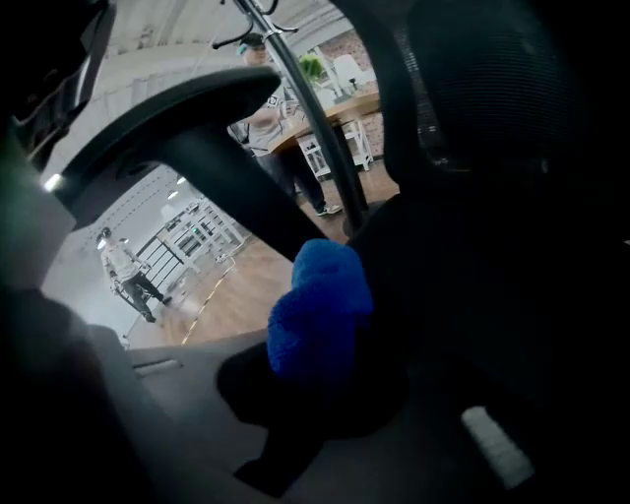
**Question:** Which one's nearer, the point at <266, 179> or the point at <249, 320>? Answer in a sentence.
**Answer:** The nearer one is the point at <266, 179>.

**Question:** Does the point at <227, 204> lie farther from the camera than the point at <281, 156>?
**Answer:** No

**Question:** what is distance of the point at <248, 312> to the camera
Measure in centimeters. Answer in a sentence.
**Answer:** The depth is 91.1 centimeters.

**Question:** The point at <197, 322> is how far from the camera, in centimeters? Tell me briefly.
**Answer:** Estimated at 105.9 centimeters.

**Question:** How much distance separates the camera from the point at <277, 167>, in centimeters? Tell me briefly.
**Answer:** 95.1 centimeters, roughly.

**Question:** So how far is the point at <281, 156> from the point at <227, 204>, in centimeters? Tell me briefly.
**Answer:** Close to 102.2 centimeters.

